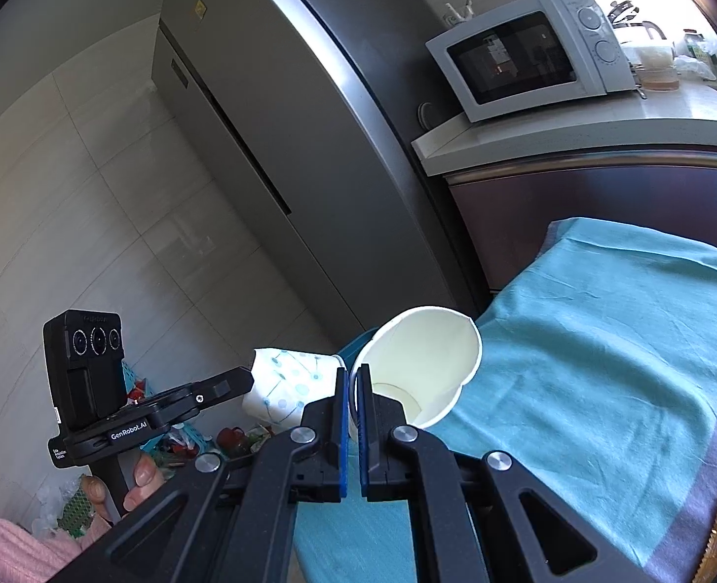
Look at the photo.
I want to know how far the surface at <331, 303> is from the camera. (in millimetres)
Maybe 1263 mm.
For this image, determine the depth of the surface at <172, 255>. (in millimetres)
1134 mm.
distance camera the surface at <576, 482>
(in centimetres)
Approximately 11.4 cm.
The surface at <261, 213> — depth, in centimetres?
110.7 cm.
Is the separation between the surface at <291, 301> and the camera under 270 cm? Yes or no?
yes
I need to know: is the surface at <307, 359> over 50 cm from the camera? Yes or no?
no
